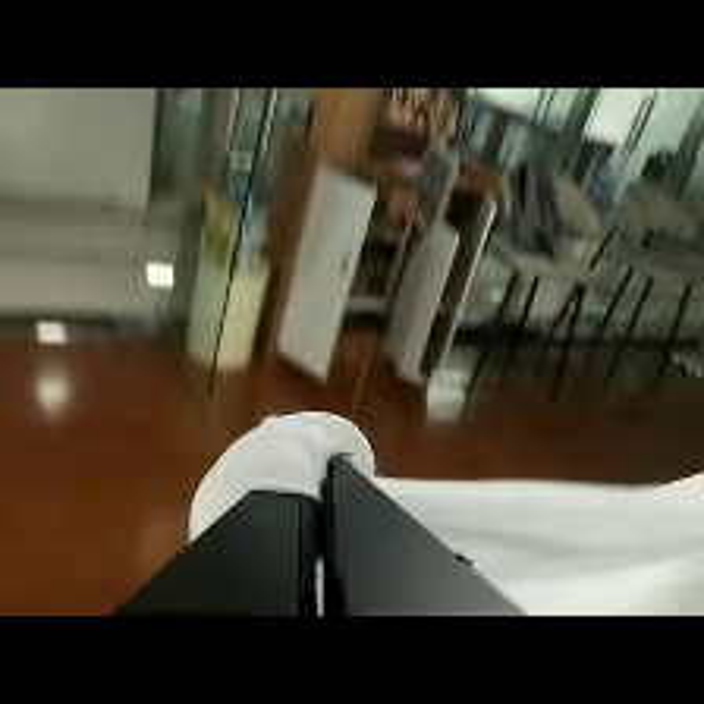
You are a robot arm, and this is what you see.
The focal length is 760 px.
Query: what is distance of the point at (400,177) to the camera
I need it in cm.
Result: Roughly 245.9cm
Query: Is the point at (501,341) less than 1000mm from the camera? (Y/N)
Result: N
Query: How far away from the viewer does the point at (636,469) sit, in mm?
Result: Roughly 2508mm
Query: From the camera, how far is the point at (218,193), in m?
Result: Roughly 2.412m
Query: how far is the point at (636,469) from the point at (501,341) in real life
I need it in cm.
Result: Roughly 82.3cm
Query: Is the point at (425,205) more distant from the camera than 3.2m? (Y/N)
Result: N
